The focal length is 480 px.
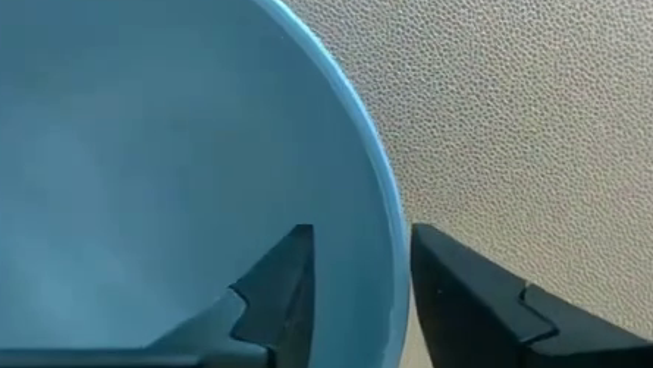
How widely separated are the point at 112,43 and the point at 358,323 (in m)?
0.094

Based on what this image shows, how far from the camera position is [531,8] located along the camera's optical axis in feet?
0.485

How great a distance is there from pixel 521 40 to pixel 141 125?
0.392 ft

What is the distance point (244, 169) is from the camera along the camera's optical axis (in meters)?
0.137

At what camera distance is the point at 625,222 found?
157 millimetres

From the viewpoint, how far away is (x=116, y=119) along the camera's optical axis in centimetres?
13.6

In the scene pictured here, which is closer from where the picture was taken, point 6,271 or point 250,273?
point 250,273

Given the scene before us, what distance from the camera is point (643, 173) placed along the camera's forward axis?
153 millimetres

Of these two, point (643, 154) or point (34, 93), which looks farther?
point (643, 154)

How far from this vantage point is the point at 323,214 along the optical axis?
4.93 inches

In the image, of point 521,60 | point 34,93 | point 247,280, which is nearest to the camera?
point 247,280

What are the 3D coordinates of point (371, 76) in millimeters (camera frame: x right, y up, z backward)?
(15, 36, -159)

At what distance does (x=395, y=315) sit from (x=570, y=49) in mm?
106

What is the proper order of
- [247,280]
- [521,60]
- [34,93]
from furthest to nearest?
[521,60] → [34,93] → [247,280]

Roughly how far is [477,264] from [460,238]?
8.4 cm

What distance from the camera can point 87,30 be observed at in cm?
11.9

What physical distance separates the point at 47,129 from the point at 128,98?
25 mm

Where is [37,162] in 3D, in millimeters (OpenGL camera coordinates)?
(-83, 6, -137)

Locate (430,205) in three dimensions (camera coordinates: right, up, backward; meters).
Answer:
(0.036, -0.007, -0.165)

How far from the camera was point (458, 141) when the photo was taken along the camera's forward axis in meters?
0.159

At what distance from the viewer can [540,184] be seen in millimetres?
158

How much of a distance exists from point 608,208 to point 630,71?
0.045 m

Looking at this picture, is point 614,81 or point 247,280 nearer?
point 247,280
